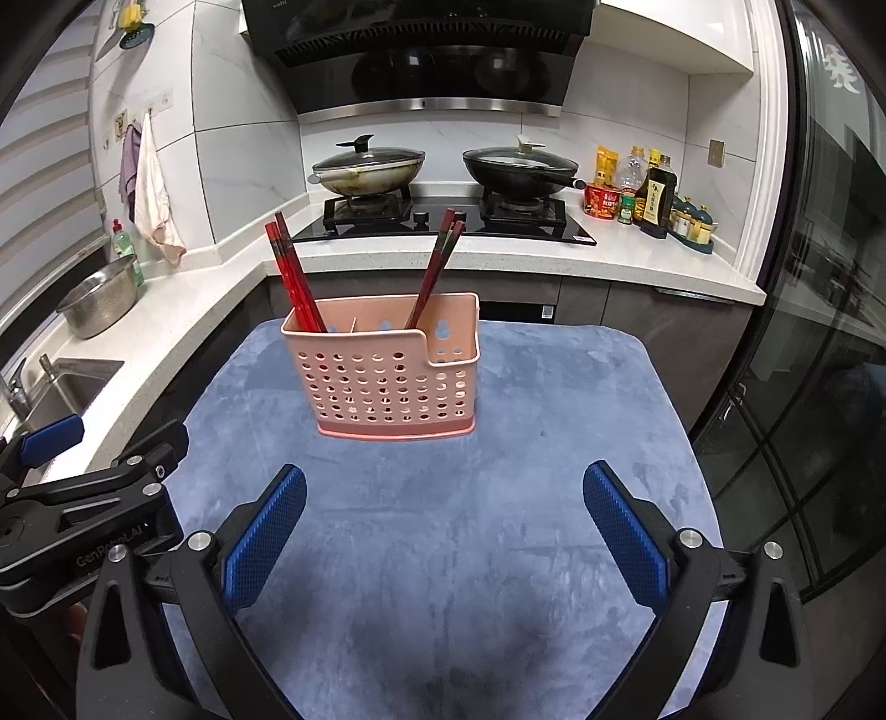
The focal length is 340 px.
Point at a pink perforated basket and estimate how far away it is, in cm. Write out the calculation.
Location: (376, 381)
Endpoints: (298, 370), (477, 364)
Span in the image = √((477 - 298)² + (370 - 364)²) = 179 px
Physical span ≈ 17.6 cm
Distance = focal length · physical span / span in the image = 340 · 17.6 / 179 = 33.4 cm
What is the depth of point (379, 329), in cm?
35.8
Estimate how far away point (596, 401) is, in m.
0.418
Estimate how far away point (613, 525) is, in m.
0.088
